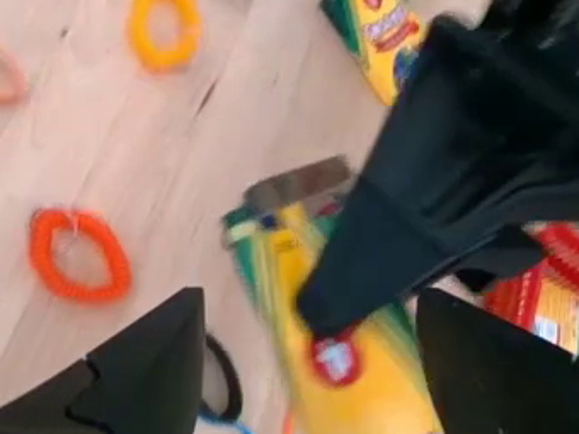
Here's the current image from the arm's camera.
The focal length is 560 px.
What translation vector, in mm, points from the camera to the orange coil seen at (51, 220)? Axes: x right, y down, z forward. (-108, 1, 277)
